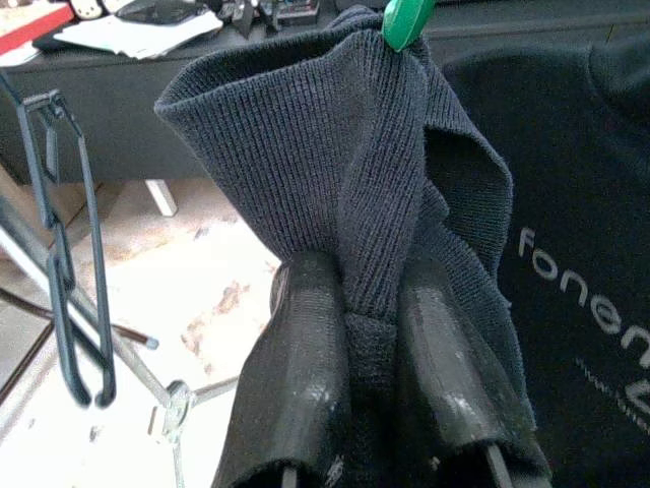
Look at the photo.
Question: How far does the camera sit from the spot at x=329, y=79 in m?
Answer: 0.085

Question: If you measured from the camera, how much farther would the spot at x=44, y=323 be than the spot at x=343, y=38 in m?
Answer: 0.972

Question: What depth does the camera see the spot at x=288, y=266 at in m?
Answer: 0.090

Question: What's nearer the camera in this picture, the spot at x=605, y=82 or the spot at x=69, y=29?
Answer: spot at x=605, y=82

